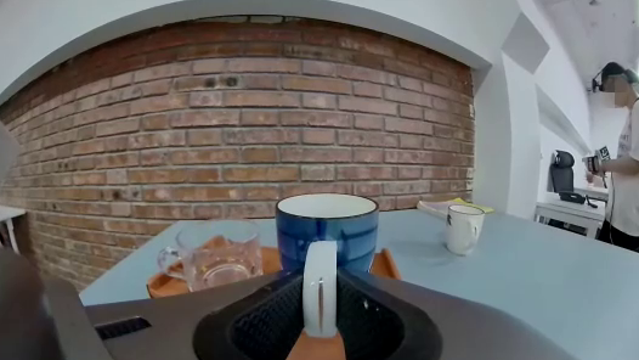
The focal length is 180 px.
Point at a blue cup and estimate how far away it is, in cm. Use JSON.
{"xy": [320, 212], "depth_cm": 14.7}
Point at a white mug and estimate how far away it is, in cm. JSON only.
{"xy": [465, 220], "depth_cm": 30.2}
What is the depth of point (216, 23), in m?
0.456
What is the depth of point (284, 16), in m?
0.497
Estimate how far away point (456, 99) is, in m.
0.674
